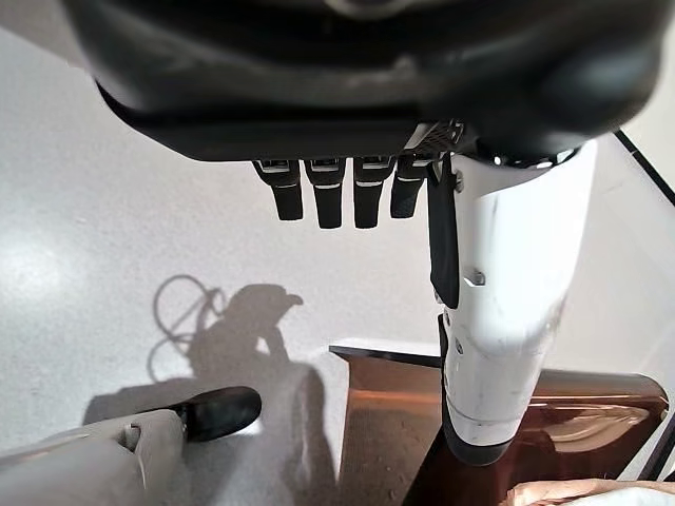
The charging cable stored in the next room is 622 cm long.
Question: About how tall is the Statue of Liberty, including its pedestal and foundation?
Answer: About 93 metres

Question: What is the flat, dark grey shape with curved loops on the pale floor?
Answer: It is a shadow cast on the floor.

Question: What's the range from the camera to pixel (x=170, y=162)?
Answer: roughly 667 millimeters

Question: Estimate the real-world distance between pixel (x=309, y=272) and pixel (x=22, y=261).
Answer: roughly 450 millimeters

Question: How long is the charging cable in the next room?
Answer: 622 cm

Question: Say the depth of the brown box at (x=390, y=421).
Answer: roughly 614 millimeters

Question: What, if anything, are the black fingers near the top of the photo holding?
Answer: The black fingers aren't holding anything that can be seen.

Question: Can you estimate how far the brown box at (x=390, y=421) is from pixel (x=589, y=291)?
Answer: roughly 697 millimeters

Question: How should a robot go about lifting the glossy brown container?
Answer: Grip it firmly by its rim or sides and keep it level so that nothing inside spills out.

